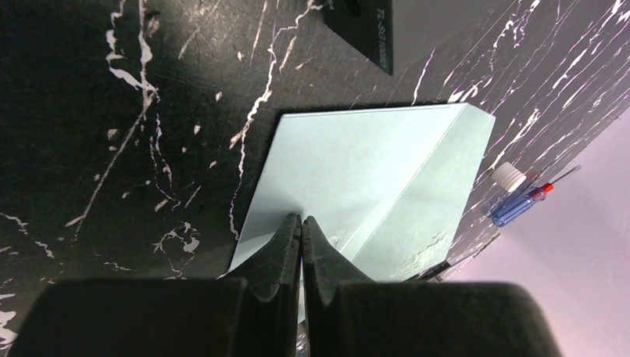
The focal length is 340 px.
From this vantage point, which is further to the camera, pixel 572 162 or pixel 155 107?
pixel 572 162

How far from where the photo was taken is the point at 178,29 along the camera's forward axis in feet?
0.216

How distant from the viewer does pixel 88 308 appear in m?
0.031

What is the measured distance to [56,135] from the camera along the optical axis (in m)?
0.066

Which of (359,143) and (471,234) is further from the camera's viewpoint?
(471,234)

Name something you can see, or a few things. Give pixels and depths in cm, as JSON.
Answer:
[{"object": "black block", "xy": [363, 23], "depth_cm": 7.1}, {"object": "white cap", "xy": [509, 177], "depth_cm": 30.4}]

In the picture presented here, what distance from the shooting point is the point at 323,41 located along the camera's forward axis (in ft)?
0.295

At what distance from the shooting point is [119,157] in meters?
0.078

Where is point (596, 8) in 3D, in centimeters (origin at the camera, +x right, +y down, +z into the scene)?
(14.8, -8.9, 18.0)

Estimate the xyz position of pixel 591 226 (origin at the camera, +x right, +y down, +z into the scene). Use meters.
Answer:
(0.489, 0.085, 0.605)

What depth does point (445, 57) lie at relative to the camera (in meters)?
0.130

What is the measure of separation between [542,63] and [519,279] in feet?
2.210

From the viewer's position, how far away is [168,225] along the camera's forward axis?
0.106m

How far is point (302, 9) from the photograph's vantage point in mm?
79

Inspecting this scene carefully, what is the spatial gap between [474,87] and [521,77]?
0.158 ft

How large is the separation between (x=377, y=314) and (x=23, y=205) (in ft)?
0.270

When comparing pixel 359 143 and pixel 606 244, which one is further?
pixel 606 244
